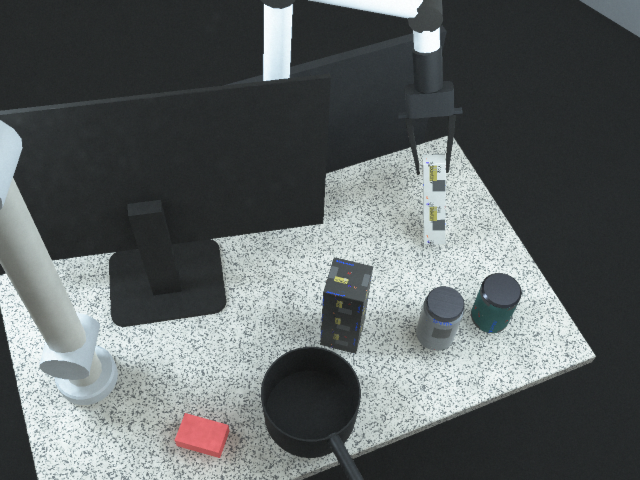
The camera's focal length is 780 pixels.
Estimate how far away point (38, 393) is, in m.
1.408
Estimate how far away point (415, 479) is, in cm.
225.2
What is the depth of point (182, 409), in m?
1.399
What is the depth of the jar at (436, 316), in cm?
136.5
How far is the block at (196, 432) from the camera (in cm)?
136.5
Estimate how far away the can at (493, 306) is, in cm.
153.4
